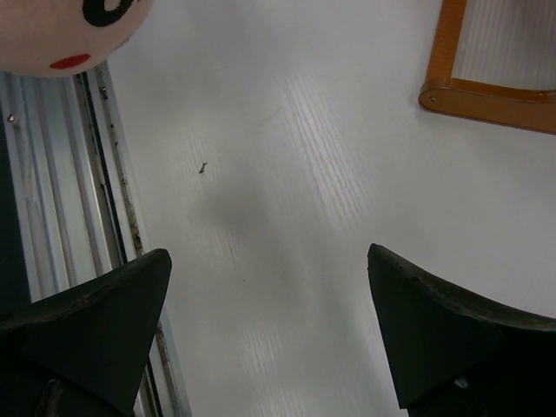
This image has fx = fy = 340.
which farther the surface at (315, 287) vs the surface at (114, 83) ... the surface at (114, 83)
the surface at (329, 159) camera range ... 32 cm
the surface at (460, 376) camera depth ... 7 cm
